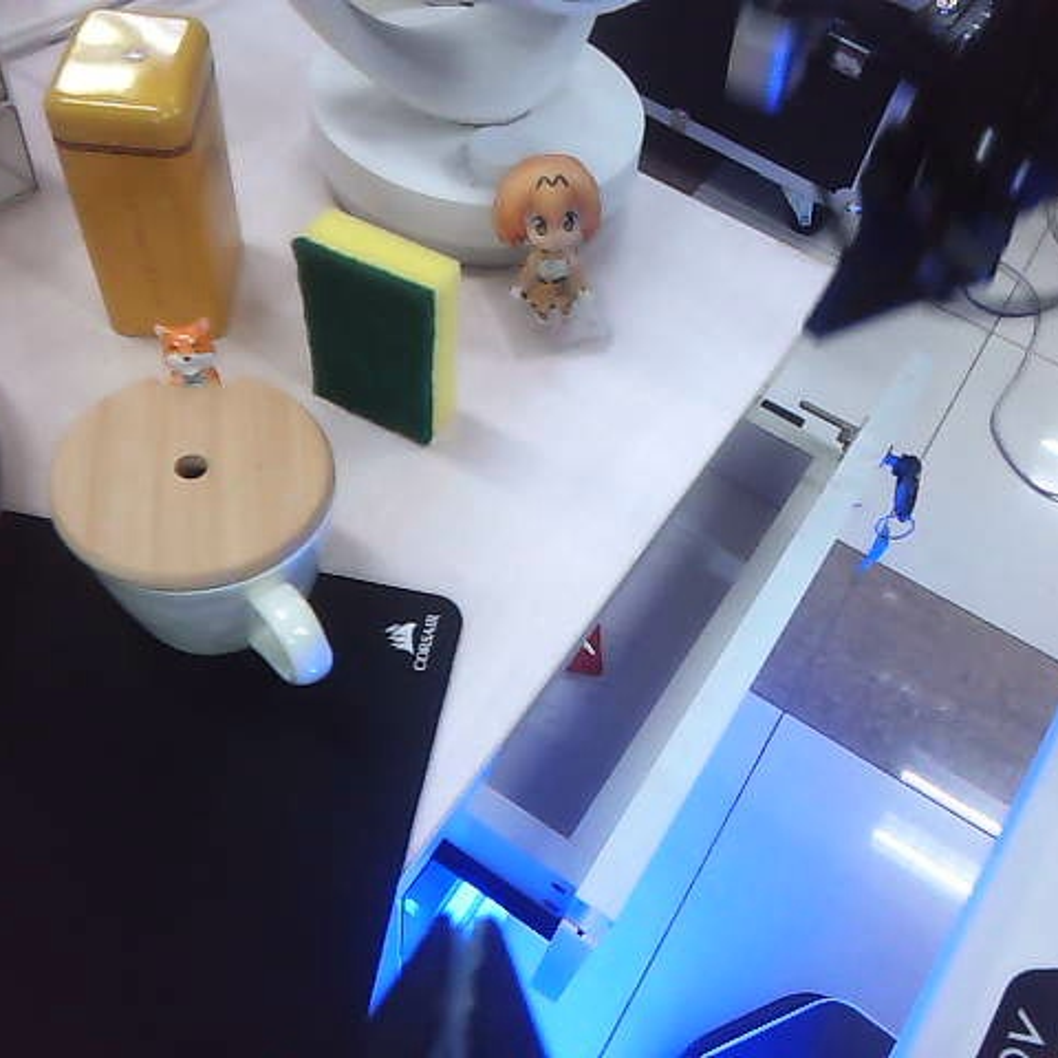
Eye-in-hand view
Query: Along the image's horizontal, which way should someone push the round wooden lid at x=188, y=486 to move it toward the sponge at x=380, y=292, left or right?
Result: right
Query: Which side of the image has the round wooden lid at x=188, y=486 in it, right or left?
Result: left
